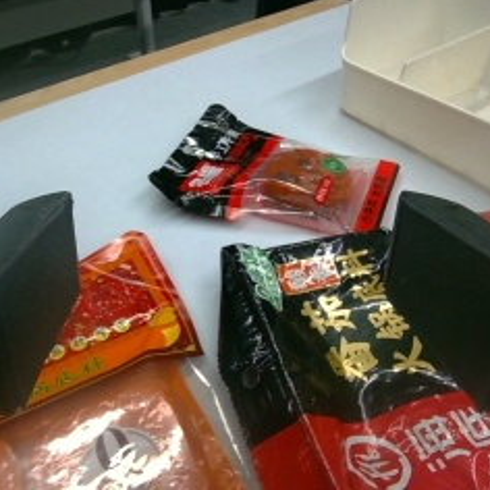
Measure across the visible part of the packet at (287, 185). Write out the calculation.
True size ~ 15.3 cm
Opposite edges: (176, 148), (381, 217)
Size in the image = sqrt((381 - 176)**2 + (217 - 148)**2) = 216 px
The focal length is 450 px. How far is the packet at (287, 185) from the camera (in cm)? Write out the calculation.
Distance from the camera = focal length * true size / size in the image = 450 * 15.3 / 216 = 31.9 cm
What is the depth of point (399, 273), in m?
0.102
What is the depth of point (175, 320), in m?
0.235
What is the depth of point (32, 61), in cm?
207.4
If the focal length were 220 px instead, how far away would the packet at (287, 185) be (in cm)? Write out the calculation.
Distance from the camera = focal length * true size / size in the image = 220 * 15.3 / 216 = 15.6 cm
